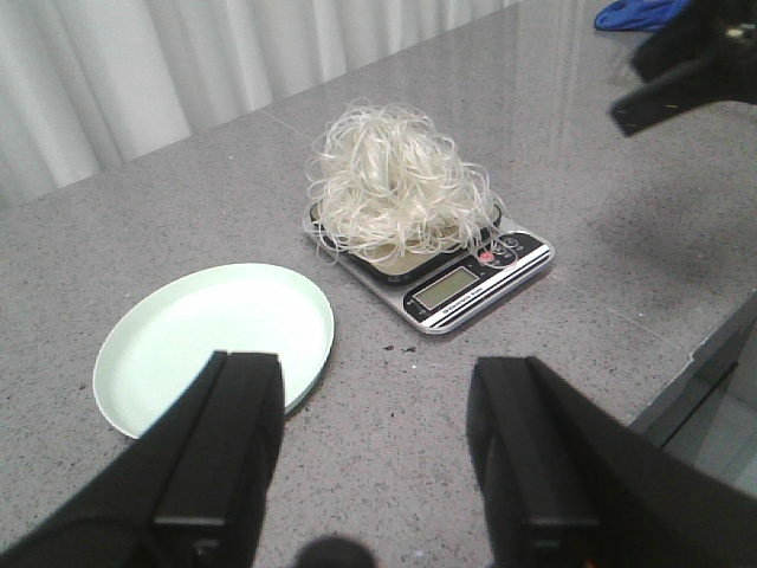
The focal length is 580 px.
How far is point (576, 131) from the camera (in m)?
0.686
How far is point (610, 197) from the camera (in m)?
0.579
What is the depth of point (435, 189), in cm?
47.3
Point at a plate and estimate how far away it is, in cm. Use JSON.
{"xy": [213, 342], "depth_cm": 47.3}
